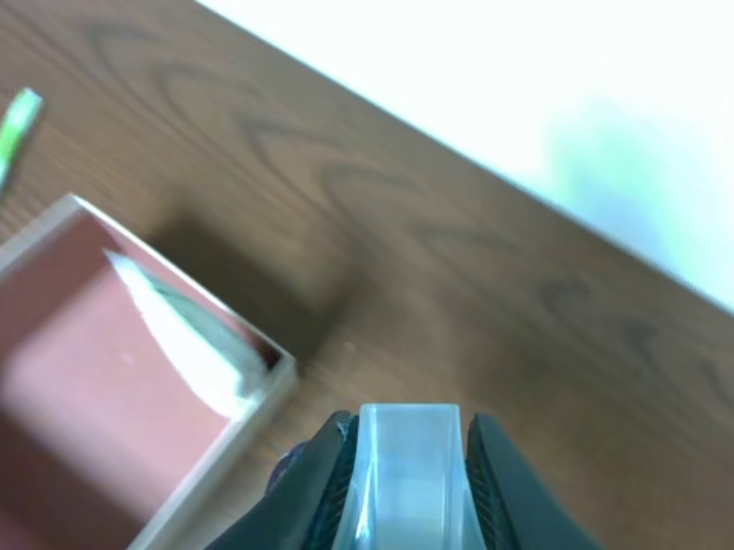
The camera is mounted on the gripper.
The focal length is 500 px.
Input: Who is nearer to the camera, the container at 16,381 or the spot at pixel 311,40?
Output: container at 16,381
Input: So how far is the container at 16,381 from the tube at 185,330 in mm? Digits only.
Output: 125
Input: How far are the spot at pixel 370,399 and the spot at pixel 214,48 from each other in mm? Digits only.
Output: 401
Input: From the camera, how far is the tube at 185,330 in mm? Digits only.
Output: 419
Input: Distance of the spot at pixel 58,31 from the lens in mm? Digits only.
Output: 527
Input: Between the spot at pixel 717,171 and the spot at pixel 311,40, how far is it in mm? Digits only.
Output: 391
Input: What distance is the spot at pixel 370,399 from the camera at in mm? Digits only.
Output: 414
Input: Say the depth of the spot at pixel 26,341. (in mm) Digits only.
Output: 408
